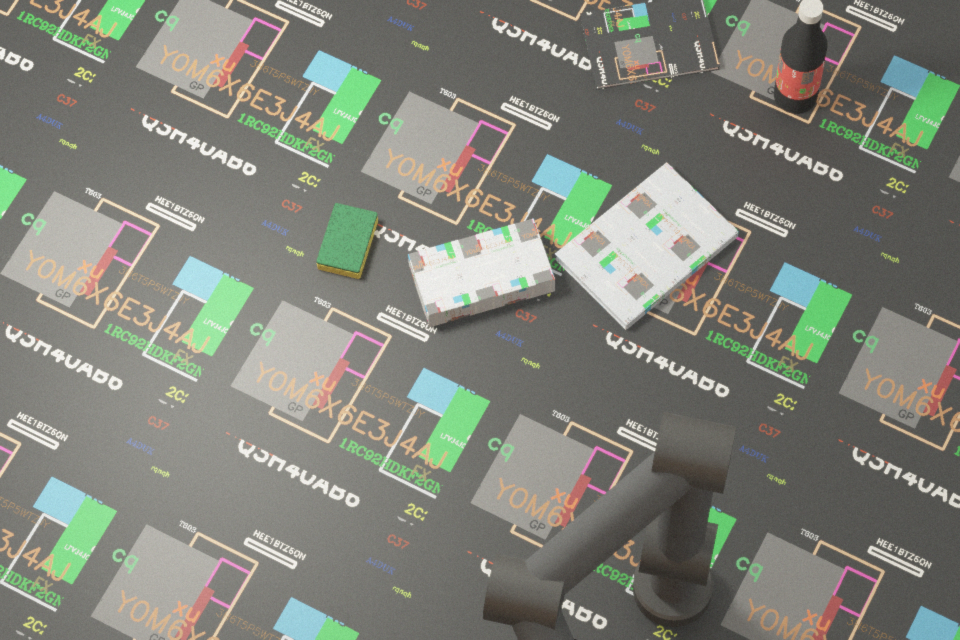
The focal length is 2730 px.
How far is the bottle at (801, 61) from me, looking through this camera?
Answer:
3.58 m
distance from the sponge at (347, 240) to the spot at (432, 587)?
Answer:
0.49 m
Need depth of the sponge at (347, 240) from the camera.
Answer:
3.61 m
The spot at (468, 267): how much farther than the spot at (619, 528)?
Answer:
0.54 m
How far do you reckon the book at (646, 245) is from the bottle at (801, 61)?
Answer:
0.31 m
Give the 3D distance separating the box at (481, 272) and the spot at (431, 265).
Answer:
0.07 m
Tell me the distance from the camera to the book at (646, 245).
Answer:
3.61 m
